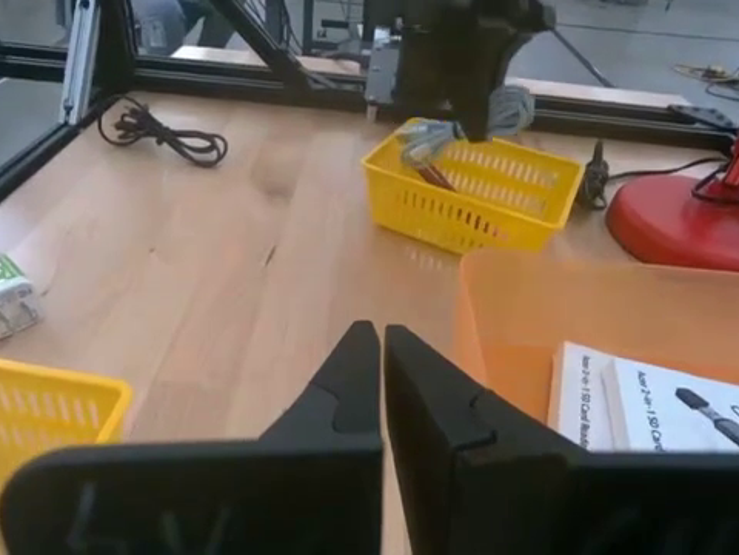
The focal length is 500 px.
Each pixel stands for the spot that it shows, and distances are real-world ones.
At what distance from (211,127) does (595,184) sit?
1.287ft

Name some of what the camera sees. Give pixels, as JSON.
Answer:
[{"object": "blue cord", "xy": [505, 111]}]

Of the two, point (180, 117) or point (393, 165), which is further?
point (180, 117)

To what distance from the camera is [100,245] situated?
0.361 m

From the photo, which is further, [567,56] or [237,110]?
[567,56]

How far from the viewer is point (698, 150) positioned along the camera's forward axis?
0.597m

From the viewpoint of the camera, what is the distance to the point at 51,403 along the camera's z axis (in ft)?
0.692

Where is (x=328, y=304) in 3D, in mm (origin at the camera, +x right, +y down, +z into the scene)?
(-28, 18, 342)

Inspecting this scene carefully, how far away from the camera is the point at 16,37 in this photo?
60.3 centimetres

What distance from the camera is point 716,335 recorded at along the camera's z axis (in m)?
0.320

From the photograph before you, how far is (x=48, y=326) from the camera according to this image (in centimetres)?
29.6

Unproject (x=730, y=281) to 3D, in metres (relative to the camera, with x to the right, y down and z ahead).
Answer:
(0.211, 0.002, 0.303)

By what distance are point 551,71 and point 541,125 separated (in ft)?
9.573

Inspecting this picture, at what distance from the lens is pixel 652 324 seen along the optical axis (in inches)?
12.48

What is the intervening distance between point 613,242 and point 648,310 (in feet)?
0.460

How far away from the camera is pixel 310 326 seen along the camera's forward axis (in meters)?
0.324

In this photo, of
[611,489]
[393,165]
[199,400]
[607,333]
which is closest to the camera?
[611,489]

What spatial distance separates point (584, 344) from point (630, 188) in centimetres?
20.6
